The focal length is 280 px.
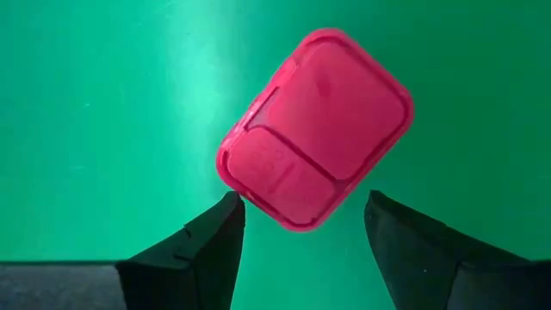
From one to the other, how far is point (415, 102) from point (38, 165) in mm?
239

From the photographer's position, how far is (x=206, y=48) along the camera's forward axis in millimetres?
165

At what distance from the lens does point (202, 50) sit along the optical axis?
0.542 feet

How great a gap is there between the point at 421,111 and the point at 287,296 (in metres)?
0.151

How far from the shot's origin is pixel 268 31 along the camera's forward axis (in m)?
0.164

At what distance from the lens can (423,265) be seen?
6.9 centimetres

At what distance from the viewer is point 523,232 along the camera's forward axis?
7.40 inches

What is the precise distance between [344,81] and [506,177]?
16.5 cm

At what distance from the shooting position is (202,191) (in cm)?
17.8

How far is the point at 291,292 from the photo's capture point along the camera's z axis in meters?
0.191

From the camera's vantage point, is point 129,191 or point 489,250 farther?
point 129,191

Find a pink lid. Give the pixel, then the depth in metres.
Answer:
[314,129], 0.090 metres

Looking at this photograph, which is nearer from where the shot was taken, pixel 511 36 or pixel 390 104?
pixel 390 104

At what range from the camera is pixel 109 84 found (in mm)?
166

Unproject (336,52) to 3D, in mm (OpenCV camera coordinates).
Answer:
(18, -32, 85)

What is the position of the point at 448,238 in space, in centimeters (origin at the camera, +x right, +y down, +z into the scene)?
(4.2, 2.0, 6.8)

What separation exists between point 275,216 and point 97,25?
0.513ft

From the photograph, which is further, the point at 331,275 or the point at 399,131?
the point at 331,275
